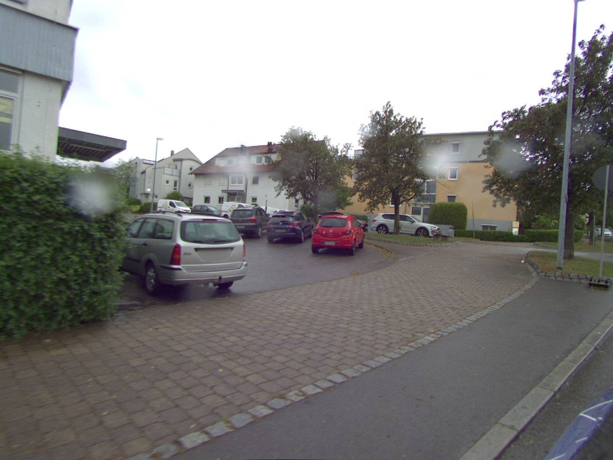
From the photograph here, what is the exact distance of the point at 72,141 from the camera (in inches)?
691

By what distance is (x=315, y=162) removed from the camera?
27.1m

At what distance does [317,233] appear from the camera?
48.5ft

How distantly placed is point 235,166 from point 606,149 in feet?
151

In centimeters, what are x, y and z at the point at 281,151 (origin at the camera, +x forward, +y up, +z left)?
(2612, 517, 173)

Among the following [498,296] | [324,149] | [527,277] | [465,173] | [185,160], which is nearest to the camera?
[498,296]

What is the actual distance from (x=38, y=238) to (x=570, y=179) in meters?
15.0

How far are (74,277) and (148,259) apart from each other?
7.64 ft

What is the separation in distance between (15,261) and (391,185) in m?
22.2

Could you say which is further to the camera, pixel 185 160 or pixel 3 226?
pixel 185 160

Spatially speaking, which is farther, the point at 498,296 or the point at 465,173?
the point at 465,173

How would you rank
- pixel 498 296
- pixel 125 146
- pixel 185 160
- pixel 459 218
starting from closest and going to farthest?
pixel 498 296 < pixel 125 146 < pixel 459 218 < pixel 185 160

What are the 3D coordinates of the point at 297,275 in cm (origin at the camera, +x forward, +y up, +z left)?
(973, -113, 23)

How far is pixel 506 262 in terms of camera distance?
13.9 metres

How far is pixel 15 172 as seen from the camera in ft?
14.2

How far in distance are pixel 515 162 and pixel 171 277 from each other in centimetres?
1648

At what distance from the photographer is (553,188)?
1391 centimetres

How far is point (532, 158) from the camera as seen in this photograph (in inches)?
606

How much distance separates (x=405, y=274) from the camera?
10425 millimetres

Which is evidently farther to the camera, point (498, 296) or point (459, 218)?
point (459, 218)

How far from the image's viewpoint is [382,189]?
2388cm

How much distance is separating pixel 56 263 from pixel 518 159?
56.1ft

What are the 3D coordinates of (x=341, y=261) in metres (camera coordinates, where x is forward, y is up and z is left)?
(12.74, -1.01, -1.14)
